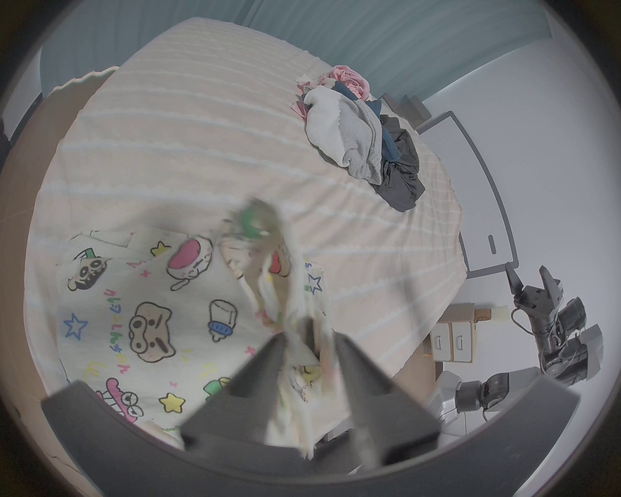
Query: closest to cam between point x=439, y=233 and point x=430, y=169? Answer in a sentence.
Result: In this photo, of point x=439, y=233 and point x=430, y=169, the one closer to the camera is point x=439, y=233.
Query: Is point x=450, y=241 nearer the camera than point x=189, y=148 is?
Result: nope
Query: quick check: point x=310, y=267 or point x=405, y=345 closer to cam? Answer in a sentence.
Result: Of the two, point x=310, y=267 and point x=405, y=345, the one nearest the camera is point x=310, y=267.
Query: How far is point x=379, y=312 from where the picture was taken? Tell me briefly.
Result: The camera sees point x=379, y=312 at a depth of 12.7 in.
